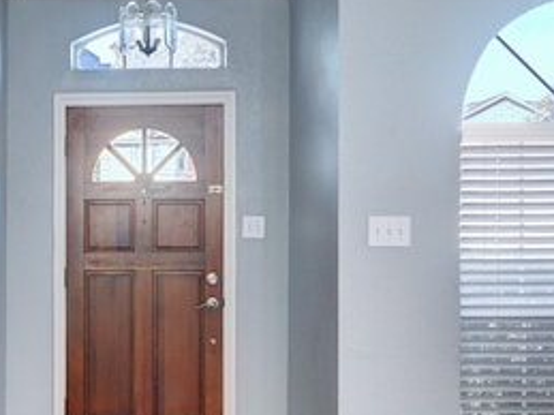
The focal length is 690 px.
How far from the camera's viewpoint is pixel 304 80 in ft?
11.4

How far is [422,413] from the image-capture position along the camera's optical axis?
2869 mm

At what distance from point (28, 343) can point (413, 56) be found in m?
2.46

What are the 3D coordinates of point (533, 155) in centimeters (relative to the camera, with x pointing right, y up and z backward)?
(99, 21, -296)

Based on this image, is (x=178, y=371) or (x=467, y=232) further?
(x=178, y=371)

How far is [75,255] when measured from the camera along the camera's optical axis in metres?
3.71

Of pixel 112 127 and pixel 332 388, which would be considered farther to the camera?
pixel 112 127

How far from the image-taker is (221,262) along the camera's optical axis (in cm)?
381

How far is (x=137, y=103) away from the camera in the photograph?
3749 mm

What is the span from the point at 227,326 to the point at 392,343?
3.93 feet

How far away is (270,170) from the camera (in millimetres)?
3857

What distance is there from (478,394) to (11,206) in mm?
2476

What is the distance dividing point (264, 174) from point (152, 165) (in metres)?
0.62

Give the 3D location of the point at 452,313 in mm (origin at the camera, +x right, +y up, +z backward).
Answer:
(673, -420, -2891)

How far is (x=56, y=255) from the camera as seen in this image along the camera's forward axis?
368cm

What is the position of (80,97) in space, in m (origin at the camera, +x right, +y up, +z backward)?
(-1.09, 0.61, -3.69)

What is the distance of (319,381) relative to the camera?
317cm

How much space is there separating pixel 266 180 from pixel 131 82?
0.92 m

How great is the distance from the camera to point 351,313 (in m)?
2.84

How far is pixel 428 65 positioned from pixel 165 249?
1707mm

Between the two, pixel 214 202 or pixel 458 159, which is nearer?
pixel 458 159
